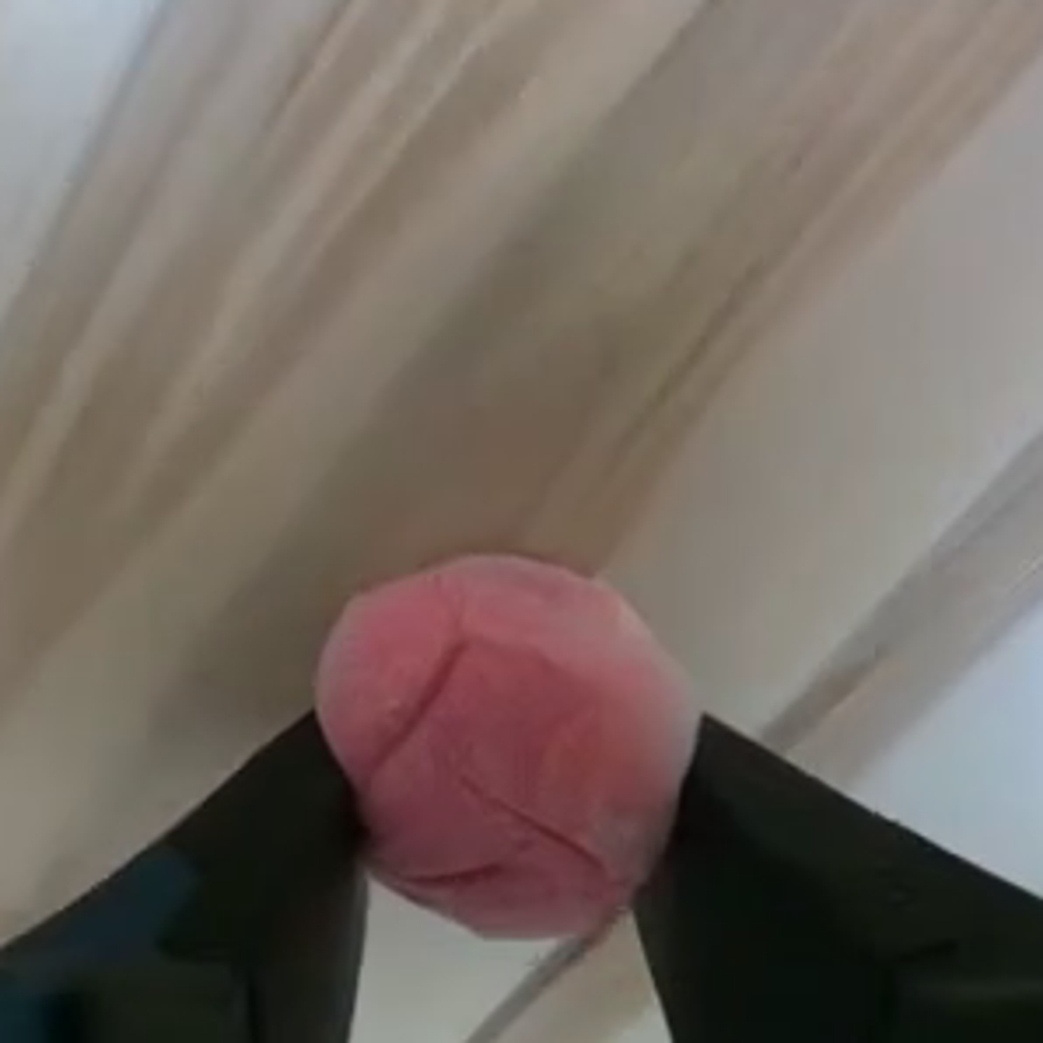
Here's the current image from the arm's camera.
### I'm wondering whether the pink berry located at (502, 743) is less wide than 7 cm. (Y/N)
Y.

